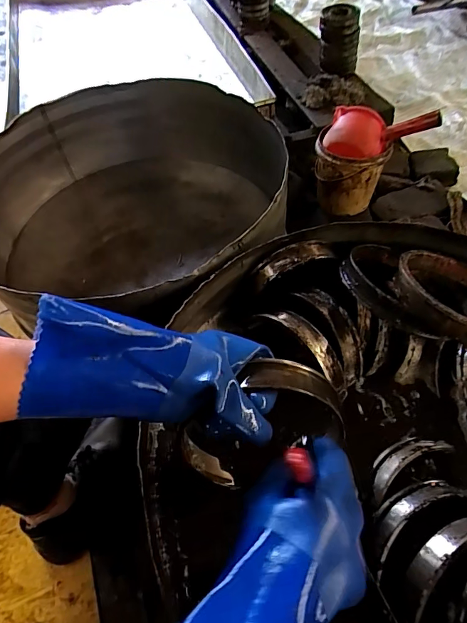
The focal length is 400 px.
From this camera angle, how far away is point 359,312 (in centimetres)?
52.2

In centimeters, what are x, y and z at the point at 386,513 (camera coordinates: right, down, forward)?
(16.2, 21.3, 42.0)

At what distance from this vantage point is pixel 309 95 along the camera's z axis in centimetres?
119.2

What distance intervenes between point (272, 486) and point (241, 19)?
1.686 meters

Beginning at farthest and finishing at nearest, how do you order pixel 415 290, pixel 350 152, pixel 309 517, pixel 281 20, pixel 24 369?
pixel 281 20 → pixel 350 152 → pixel 415 290 → pixel 24 369 → pixel 309 517

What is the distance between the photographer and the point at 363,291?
0.497m

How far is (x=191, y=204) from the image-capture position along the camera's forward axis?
3.090 ft

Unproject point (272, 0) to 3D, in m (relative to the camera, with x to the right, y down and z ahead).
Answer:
(0.155, -1.238, 1.587)

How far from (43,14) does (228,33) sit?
87.1 centimetres

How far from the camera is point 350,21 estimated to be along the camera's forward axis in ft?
3.774

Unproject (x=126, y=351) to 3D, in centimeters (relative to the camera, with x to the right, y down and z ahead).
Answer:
(-8.7, 3.3, 32.3)

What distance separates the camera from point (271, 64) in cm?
137.2

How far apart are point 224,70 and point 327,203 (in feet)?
1.995

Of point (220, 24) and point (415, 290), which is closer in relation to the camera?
point (415, 290)

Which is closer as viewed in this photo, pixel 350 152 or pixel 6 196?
pixel 6 196

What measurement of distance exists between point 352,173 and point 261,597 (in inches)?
34.60

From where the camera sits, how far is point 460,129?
123.4 cm

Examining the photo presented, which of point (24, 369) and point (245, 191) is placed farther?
point (245, 191)

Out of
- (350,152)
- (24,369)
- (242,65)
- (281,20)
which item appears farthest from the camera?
(281,20)

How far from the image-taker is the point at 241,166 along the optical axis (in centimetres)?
94.3

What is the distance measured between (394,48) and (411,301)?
5.225 ft

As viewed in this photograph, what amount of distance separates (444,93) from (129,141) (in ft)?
3.688

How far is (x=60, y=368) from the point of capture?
0.316 meters
